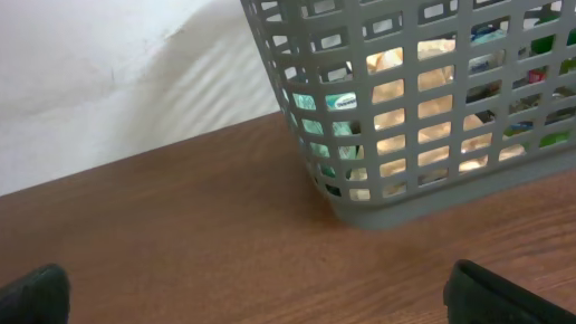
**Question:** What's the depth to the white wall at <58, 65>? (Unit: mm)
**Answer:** Roughly 525 millimeters

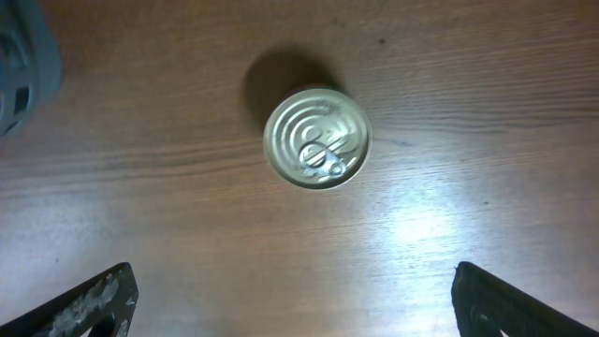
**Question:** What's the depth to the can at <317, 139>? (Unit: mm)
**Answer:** Roughly 215 millimeters

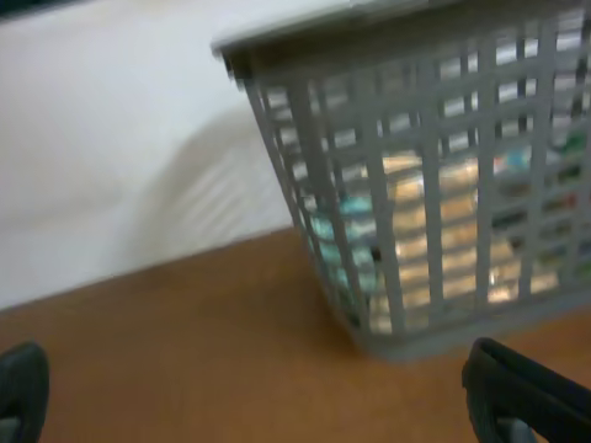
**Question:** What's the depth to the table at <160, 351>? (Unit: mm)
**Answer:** Roughly 432 millimeters

